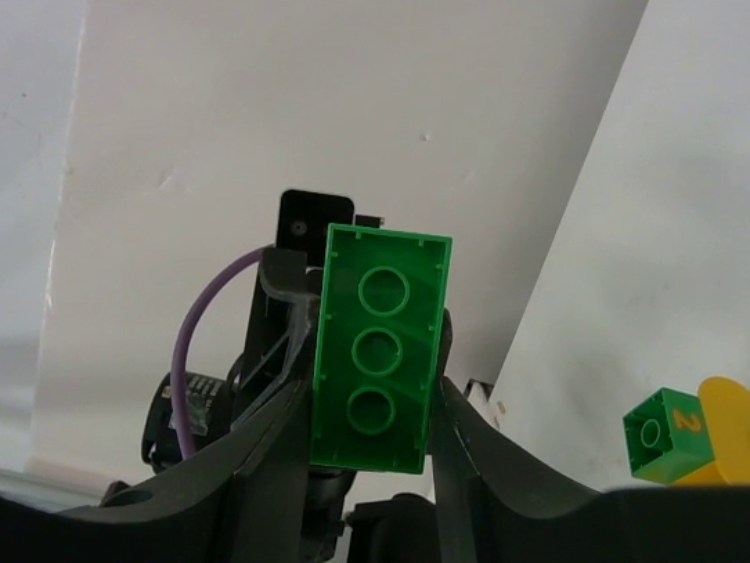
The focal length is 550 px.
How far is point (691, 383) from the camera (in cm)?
33.0
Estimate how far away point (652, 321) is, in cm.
38.5
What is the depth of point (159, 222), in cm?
63.3
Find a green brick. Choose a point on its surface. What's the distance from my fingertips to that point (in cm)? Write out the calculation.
Where the fingertips would meet: at (372, 388), depth ≈ 14.9 cm
Green brick: at (383, 287), depth ≈ 13.3 cm
Ahead = object depth - fingertip depth = 13.3 - 14.9 = -1.6 cm
Right of the fingertips ≈ 0.3 cm
Down from the fingertips ≈ -2.7 cm
Straight-line distance = √(ahead² + right² + down²) = √((-1.6)² + 0.3² + (-2.7)²) = 3.2 cm
